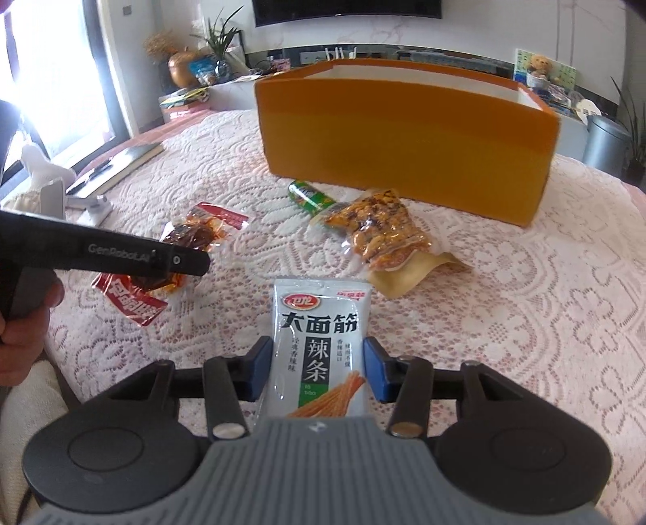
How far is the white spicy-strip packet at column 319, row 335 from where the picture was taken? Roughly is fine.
In this image, the depth of the white spicy-strip packet at column 319, row 335 is roughly 14 cm.

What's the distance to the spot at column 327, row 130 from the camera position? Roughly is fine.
Judging by eye, the spot at column 327, row 130 is 27 cm from the camera.

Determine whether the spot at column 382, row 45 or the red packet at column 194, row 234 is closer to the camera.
From the camera's viewpoint, the closer of the spot at column 382, row 45 and the red packet at column 194, row 234 is the red packet at column 194, row 234.

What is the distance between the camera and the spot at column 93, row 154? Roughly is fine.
The spot at column 93, row 154 sits 193 cm from the camera.

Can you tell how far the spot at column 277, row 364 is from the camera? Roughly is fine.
The spot at column 277, row 364 is at a depth of 13 cm.

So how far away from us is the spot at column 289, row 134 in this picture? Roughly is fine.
The depth of the spot at column 289, row 134 is 29 cm.

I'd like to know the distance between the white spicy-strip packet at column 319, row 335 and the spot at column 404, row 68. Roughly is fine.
In the real scene, the white spicy-strip packet at column 319, row 335 and the spot at column 404, row 68 are separated by 41 cm, point to point.

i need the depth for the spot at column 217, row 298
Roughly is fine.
Judging by eye, the spot at column 217, row 298 is 21 cm from the camera.

